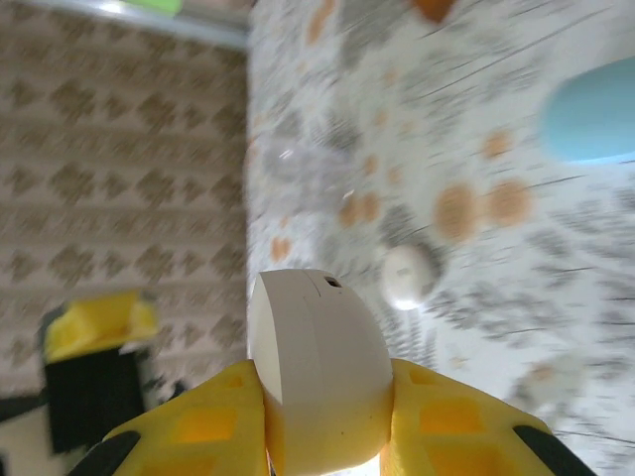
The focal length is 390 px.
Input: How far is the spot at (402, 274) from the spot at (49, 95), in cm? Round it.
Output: approx 69 centimetres
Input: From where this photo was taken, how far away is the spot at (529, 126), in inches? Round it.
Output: Close to 9 inches.
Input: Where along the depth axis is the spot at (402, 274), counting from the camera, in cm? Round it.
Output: Maybe 29 centimetres.
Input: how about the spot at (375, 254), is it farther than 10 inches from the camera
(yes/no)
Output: Yes.
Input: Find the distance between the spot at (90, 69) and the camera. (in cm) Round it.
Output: 67 centimetres, roughly.
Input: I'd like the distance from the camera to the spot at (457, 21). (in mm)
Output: About 267 millimetres.
